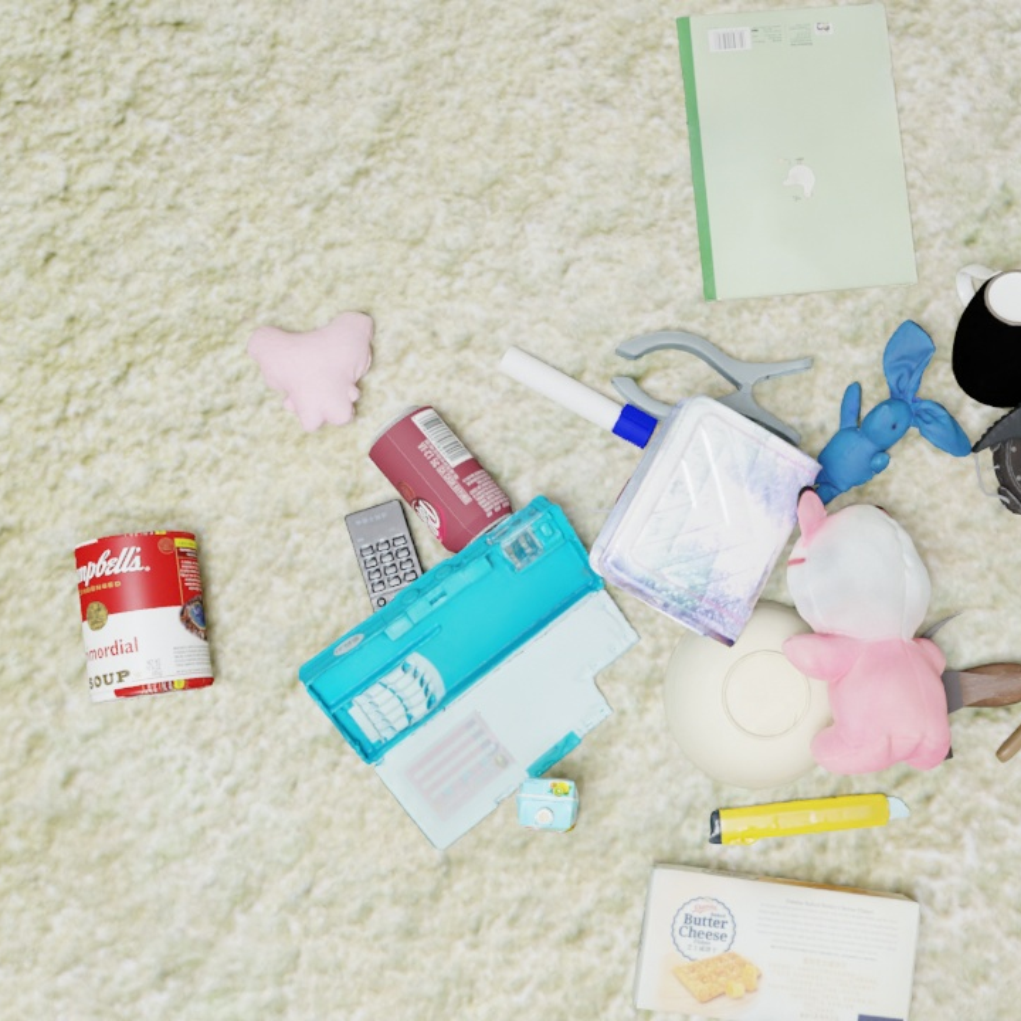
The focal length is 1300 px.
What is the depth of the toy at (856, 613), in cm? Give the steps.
Edge pixels: (854, 504), (874, 772)
Actual size ≈ 20.1 cm
Size in the image = √((874 - 854)² + (772 - 504)²) = 269 px
Depth = focal length · actual size / size in the image = 1300 · 20.1 / 269 = 97.1 cm
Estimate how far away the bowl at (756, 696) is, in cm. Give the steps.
Edge pixels: (762, 600), (762, 790)
Actual size ≈ 14.7 cm
Size in the image = 790 - 600 = 190 px
Depth = focal length · actual size / size in the image = 1300 · 14.7 / 190 = 100.6 cm
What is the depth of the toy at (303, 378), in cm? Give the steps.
Edge pixels: (247, 352), (372, 353)
Actual size ≈ 9.9 cm
Size in the image = √((372 - 247)² + (353 - 352)²) = 125 px
Depth = focal length · actual size / size in the image = 1300 · 9.9 / 125 = 103.0 cm
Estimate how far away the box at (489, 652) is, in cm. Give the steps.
Edge pixels: (364, 761), (604, 582)
Actual size ≈ 23.0 cm
Size in the image = √((604 - 364)² + (761 - 582)²) = 299 px
Depth = focal length · actual size / size in the image = 1300 · 23.0 / 299 = 100.0 cm
